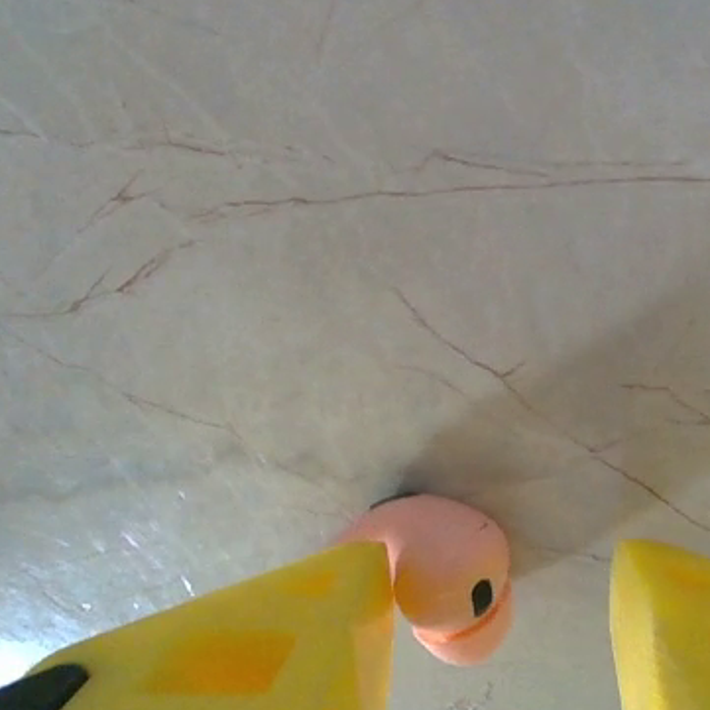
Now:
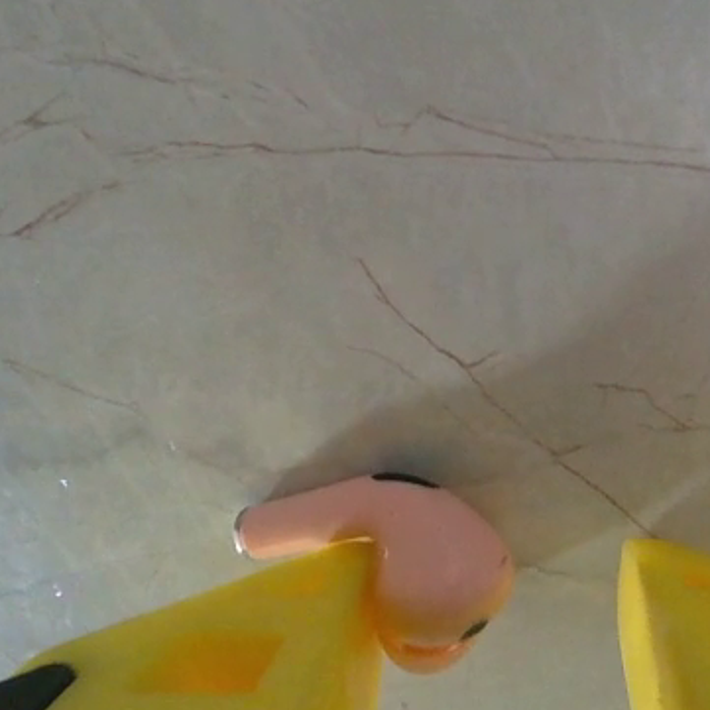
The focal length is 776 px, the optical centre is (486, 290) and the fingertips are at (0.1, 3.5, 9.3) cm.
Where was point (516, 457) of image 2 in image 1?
[557, 455]
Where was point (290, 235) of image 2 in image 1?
[334, 272]
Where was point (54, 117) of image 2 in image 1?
[136, 192]
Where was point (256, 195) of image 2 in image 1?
[302, 241]
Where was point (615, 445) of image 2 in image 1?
[648, 439]
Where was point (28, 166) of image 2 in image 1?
[122, 234]
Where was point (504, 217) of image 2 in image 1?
[514, 240]
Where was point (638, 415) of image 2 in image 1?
[665, 411]
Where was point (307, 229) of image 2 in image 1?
[348, 266]
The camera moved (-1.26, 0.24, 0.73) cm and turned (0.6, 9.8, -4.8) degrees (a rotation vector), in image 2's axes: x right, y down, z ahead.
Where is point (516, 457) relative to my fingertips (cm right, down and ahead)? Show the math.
Match in image 1: (557, 455)
Lens distortion: small
With the camera's turn undone = (557, 455) rotated by (-0.6, -9.8, 4.8) degrees = (410, 463)
Shift in x = 410 - 516 = -106 px
Pixels from centre = 410 - 486 = -76 px
Depth = (focal length × move right - pixels from centre × move ahead) / shift = (776 × (-1.26) - (-76) × 0.73) / (-106) = (-977.76 - (-55.48)) / (-106) = -922.28 / (-106) = 8.7 cm
Right of the camera = (x - centre x) × depth / focal length = (516 - 486) × 8.7 / 776 = 0.3 cm
Down from the camera = (y - centre y) × depth / focal length = (457 - 290) × 8.7 / 776 = 1.9 cm
Offset = (right, down, depth) - fingertips = (0.3, 1.9, 8.7) - (0.1, 3.5, 9.3) = (0.2, -1.6, -0.6) cm
Is that point where the fingertips would close? maybe
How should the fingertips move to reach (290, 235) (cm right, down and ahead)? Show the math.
Match in image 1: (334, 272)
Lens distortion: small
With the camera's turn undone = (334, 272) rotated by (-0.6, -9.8, 4.8) degrees = (192, 260)
Shift in x = 192 - 290 = -98 px
Pixels from centre = 192 - 486 = -294 px
Depth = (focal length × move right - pixels from centre × move ahead) / shift = (776 × (-1.26) - (-294) × 0.73) / (-98) = (-977.76 - (-214.62)) / (-98) = -763.14 / (-98) = 7.8 cm
Right of the camera = (x - centre x) × depth / focal length = (290 - 486) × 7.8 / 776 = -2.0 cm
Down from the camera = (y - centre y) × depth / focal length = (235 - 290) × 7.8 / 776 = -0.6 cm
Offset = (right, down, depth) - fingertips = (-2.0, -0.6, 7.8) - (0.1, 3.5, 9.3) = (-2.1, -4.1, -1.5) cm
Is that point where the fingertips would close? no
